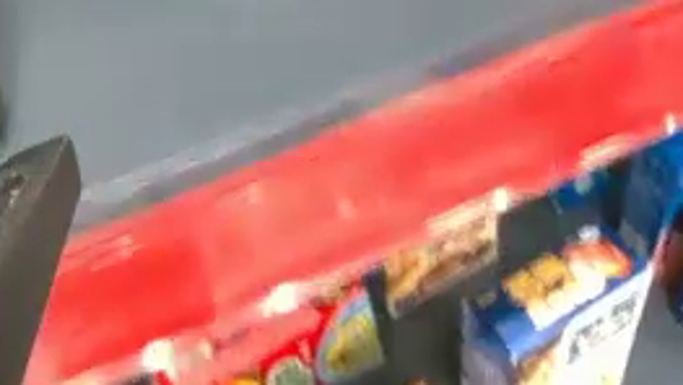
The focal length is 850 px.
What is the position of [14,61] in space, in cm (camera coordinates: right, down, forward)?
(-9.8, -3.9, 25.6)

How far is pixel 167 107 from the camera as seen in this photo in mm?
236

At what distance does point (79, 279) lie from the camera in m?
0.21

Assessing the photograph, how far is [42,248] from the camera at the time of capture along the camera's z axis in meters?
0.11

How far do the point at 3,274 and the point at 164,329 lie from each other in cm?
12.9

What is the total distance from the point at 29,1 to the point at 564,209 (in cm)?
49.9

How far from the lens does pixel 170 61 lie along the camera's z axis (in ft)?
0.82

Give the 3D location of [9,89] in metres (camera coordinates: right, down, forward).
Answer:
(-0.096, -0.030, 0.247)

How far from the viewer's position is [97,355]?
0.22m

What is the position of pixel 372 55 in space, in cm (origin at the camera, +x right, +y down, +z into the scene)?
(0.9, -3.8, 24.2)

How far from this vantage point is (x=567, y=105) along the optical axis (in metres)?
0.25

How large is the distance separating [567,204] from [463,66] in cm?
46.2

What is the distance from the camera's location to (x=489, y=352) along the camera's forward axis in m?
0.47

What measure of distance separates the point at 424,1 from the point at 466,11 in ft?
0.04

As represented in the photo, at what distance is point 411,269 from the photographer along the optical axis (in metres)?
0.62

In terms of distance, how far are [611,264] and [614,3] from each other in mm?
265

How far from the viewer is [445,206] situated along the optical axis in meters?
0.24

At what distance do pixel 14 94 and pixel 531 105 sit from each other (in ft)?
0.49
